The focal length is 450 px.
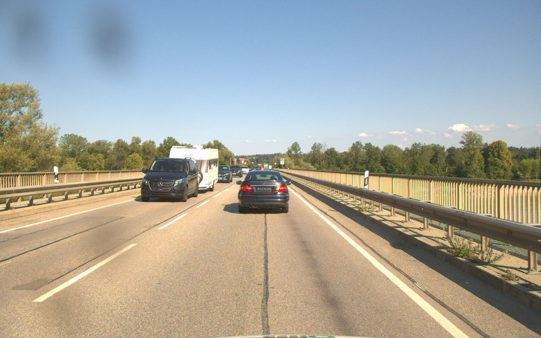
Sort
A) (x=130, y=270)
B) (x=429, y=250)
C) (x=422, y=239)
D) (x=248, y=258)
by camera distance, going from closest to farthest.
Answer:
(x=130, y=270)
(x=248, y=258)
(x=429, y=250)
(x=422, y=239)

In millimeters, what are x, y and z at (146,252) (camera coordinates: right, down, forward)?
(-2221, 1419, 7882)

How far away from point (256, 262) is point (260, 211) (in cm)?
782

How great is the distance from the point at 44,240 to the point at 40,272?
9.03 feet

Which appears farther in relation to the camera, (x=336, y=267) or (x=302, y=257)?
(x=302, y=257)

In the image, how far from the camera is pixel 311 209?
15.5 meters

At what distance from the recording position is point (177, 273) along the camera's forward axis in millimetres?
6388

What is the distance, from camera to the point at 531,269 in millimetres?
5823

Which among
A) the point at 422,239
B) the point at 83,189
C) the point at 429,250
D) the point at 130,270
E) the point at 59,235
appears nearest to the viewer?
the point at 130,270

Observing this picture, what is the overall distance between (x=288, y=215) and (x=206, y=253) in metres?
6.08

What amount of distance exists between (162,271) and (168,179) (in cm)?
1329

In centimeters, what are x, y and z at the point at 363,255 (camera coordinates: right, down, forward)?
(150, 144, 771)

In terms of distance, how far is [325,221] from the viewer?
12.1 meters

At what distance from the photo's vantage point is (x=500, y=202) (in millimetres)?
9151

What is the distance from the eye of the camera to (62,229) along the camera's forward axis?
10.8 metres

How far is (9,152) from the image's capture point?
63.7 ft

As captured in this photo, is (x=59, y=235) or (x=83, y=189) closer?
(x=59, y=235)

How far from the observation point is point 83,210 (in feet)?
49.9

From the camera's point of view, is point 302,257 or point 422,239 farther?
point 422,239

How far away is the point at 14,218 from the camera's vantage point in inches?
498

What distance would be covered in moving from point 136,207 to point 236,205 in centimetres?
361

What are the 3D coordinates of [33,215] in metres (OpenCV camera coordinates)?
(-7.25, 1.39, 13.67)

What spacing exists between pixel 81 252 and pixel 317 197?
14436mm
